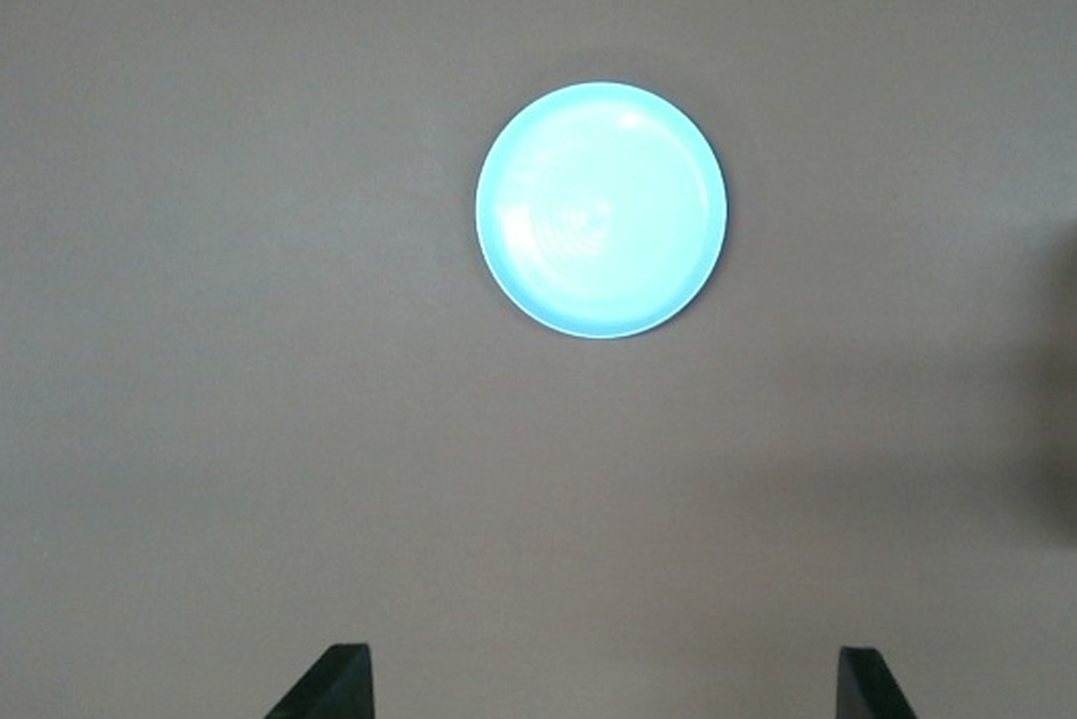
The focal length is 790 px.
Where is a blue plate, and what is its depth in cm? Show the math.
Location: (599, 200)
Edges: (601, 84), (601, 337)
Span in the image = 337 - 84 = 253 px
Actual span ≈ 18.4 cm
Distance from the camera = focal length * actual span / span in the image = 790 * 18.4 / 253 = 57.5 cm
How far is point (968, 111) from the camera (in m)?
0.58
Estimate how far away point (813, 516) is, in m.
0.63
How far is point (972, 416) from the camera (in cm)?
61.1
